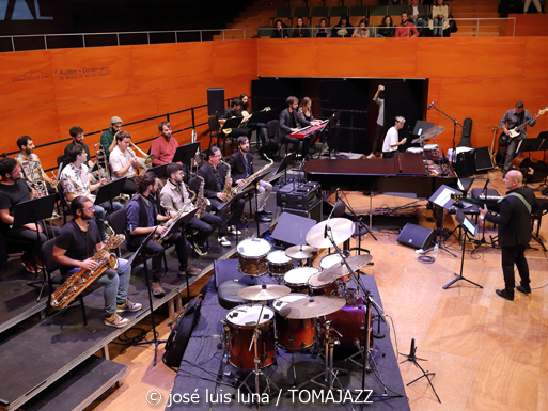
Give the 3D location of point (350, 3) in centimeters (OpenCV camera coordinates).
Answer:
(218, -572, 1505)

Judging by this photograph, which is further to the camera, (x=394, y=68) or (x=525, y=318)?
(x=394, y=68)

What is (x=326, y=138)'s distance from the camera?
13.1 metres

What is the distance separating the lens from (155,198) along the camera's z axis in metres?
7.03

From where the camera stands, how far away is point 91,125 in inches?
387

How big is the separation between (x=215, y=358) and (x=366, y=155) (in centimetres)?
939

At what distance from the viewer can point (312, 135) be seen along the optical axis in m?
10.6

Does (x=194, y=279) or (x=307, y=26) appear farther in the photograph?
(x=307, y=26)

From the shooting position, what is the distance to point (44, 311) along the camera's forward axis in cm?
563

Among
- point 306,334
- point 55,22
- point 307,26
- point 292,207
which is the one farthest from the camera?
point 307,26

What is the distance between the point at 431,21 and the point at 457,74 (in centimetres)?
152

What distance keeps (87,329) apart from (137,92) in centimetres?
660

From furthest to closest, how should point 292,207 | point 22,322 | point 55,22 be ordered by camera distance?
point 55,22 > point 292,207 > point 22,322

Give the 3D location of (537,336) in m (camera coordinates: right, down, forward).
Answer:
(2.96, 1.47, 6.04)

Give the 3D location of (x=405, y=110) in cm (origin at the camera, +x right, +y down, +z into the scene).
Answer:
(325, -235, 1321)

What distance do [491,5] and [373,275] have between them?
32.8ft

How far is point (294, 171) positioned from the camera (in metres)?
10.4

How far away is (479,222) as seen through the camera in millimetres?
9290

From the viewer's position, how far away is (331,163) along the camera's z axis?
9.44m

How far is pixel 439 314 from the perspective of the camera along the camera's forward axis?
651 cm

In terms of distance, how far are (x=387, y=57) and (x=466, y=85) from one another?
1961mm

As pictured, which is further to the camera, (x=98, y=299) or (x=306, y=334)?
(x=98, y=299)

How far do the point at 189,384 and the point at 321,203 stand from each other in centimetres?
449
